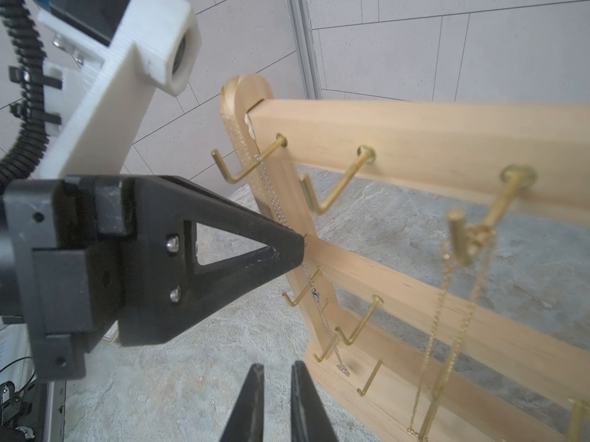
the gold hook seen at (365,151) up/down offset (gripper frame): Up by 7 cm.
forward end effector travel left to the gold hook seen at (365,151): 3 cm.
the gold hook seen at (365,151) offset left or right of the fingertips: Right by 3 cm.
